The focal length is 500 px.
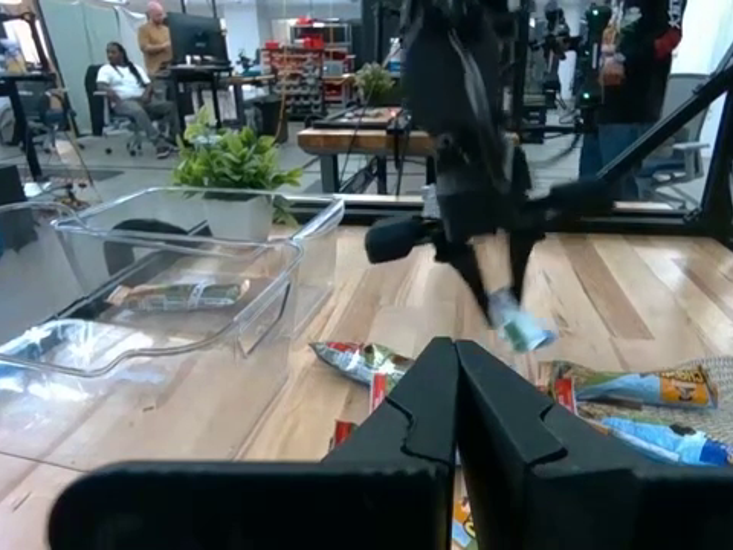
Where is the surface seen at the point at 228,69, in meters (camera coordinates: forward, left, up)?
(4.211, 1.125, 1.694)

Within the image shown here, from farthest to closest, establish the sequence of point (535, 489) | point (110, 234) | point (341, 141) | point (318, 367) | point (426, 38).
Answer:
point (341, 141) > point (110, 234) > point (318, 367) > point (426, 38) > point (535, 489)

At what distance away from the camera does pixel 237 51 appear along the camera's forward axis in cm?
442.0

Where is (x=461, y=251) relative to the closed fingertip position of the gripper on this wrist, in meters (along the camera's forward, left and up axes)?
(0.243, -0.048, 0.037)

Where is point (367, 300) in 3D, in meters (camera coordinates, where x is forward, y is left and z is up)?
(0.535, -0.002, -0.027)

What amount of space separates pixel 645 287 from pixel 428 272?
0.251 m

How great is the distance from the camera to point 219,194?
0.656m

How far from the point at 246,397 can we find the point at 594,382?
0.855ft

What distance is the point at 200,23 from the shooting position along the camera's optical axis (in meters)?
4.239

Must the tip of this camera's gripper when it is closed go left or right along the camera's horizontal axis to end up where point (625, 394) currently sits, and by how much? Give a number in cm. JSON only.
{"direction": "right", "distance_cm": 16.5}

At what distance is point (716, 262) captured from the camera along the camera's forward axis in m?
0.598

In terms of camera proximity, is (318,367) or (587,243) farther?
(587,243)

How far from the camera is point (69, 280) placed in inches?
22.23

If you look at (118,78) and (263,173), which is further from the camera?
(118,78)

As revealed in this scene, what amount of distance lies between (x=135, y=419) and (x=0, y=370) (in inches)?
6.00

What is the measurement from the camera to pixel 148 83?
4380 mm

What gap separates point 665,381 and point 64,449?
0.414 meters

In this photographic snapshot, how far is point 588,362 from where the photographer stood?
1.326ft

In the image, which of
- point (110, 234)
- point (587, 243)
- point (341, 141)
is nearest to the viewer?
point (110, 234)

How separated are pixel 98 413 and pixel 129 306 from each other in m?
0.160

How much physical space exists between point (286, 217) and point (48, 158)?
13.864ft

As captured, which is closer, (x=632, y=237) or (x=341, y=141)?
(x=632, y=237)

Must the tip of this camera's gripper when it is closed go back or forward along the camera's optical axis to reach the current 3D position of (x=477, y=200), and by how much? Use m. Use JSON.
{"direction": "forward", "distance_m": 0.206}

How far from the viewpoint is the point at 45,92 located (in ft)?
13.074

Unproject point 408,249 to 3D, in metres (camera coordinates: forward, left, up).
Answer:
(0.384, -0.034, 0.020)

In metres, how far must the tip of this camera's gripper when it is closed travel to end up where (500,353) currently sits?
0.334

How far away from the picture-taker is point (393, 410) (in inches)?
2.77
